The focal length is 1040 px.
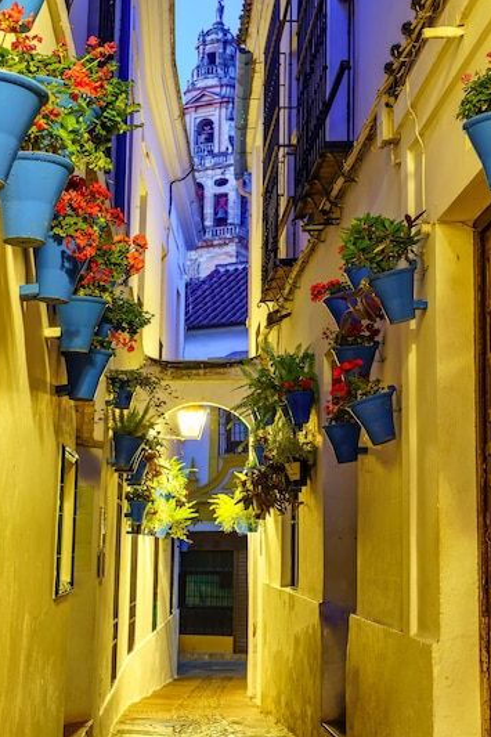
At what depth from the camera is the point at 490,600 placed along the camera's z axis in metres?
5.15

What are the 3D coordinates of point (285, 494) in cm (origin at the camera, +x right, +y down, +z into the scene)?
(41, 127, 1054)

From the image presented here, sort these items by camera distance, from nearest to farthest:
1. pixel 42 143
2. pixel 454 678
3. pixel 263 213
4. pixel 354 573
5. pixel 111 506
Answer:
pixel 42 143
pixel 454 678
pixel 354 573
pixel 111 506
pixel 263 213

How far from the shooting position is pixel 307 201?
9.09 m

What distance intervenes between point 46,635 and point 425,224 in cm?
318

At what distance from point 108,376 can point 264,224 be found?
620 centimetres

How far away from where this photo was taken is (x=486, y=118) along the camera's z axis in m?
3.78

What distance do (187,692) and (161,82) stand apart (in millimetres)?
10228

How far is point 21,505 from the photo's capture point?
5080mm

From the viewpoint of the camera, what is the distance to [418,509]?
581 centimetres

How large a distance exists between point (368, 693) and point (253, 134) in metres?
14.2

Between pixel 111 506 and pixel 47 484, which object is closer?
pixel 47 484

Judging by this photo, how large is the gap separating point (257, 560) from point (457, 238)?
10759mm

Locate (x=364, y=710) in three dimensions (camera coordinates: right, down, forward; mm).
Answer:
(775, 2225, 6777)

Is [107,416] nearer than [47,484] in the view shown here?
No

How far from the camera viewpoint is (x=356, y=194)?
818cm

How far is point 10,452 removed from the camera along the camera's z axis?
188 inches

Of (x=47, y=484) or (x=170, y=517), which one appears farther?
(x=170, y=517)

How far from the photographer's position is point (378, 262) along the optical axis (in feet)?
18.8

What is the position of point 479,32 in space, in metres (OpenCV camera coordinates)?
(1.07, -1.54, 4.84)

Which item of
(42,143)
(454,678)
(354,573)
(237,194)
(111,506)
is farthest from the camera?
(237,194)

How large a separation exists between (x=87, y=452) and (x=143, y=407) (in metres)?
4.86

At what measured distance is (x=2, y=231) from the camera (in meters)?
4.07
